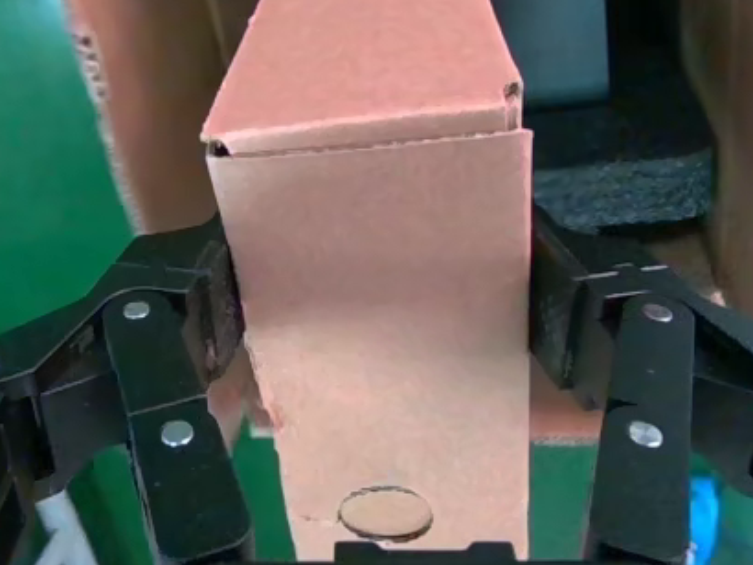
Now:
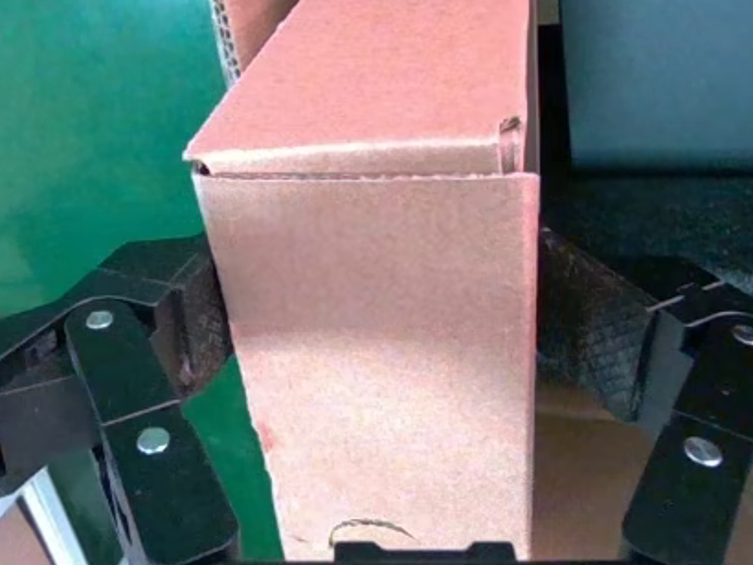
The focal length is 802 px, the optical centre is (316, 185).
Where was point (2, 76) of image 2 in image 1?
out of view
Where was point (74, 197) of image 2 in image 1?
out of view
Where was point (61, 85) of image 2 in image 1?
out of view
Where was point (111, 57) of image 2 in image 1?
out of view
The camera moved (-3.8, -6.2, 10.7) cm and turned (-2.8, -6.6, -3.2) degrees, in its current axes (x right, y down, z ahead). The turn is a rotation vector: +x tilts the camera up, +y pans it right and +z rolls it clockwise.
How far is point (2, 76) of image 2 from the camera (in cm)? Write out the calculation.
Match in image 1: out of view, so can't triangulate
Estimated depth ≈ 125.0 cm
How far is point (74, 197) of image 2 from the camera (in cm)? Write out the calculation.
Match in image 1: out of view, so can't triangulate
Estimated depth ≈ 135.5 cm
